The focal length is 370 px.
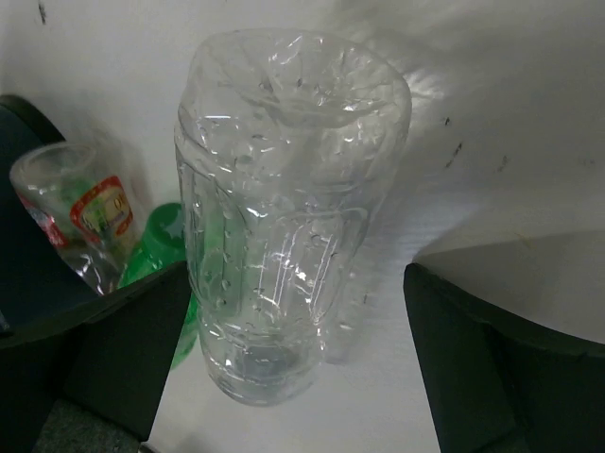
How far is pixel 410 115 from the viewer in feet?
0.402

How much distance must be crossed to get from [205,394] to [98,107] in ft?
0.903

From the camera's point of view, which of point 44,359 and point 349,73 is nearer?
point 44,359

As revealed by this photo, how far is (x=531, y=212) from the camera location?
0.370 feet

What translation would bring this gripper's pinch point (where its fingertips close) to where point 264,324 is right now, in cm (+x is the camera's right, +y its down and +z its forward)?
(-1.5, 2.6, 1.7)

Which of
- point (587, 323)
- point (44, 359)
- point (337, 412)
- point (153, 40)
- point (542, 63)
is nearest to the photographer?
point (44, 359)

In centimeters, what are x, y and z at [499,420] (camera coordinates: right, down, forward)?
(3.8, 3.9, 7.3)

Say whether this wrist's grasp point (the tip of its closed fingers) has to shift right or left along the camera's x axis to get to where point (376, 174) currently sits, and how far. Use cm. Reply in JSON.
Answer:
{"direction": "right", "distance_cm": 2.9}

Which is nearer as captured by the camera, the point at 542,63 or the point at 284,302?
the point at 542,63

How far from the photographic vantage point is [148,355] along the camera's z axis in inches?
4.41

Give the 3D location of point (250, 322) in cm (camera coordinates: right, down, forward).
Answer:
(-2.7, 4.4, 16.6)

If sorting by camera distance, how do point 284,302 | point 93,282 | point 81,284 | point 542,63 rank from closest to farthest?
point 542,63 < point 284,302 < point 93,282 < point 81,284

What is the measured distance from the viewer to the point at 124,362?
98mm

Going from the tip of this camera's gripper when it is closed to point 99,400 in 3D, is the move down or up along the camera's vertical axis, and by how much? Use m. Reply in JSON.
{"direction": "down", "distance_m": 0.023}

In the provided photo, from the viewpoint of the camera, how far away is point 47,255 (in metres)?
0.281

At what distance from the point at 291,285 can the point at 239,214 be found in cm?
3.8

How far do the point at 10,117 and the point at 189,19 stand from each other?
0.762 ft

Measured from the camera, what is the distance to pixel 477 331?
83mm

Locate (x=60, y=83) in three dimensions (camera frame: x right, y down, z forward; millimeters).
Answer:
(-179, -101, 263)

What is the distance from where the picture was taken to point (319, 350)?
7.89 inches

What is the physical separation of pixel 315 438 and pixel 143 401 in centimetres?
19.2

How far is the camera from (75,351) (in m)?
0.078

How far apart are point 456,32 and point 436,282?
0.244 feet

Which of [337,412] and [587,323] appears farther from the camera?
[337,412]

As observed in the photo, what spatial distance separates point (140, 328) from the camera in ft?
0.349

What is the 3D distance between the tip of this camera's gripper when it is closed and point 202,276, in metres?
0.042

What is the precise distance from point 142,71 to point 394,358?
0.653ft
